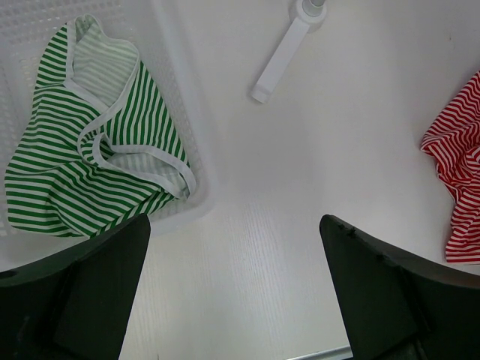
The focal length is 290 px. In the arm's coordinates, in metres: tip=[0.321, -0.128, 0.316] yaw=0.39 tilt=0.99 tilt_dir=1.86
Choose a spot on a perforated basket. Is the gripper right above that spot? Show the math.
Perforated basket: at (175, 90)
Going straight down, the gripper lands at: (208, 217)
Offset right in the image ~ -0.048 m
Offset up in the image ~ 0.159 m
Image right, in the arm's axes = (cos(yaw), sin(yaw)) = (cos(0.39), sin(0.39)) = (0.925, 0.380)
Image up, in the arm's axes = (-sin(yaw), cos(yaw)) = (-0.380, 0.925)
Move = offset right * image right + offset up * image up = -0.048 * (0.925, 0.380) + 0.159 * (-0.380, 0.925) = (-0.105, 0.129) m
Target = tip + move = (0.321, -0.128) + (-0.105, 0.129) = (0.216, 0.001) m
Distance to move = sqrt((-0.105)**2 + 0.129**2) = 0.166 m
Lined up (within 0.02 m)? 0.166 >= 0.02, so no
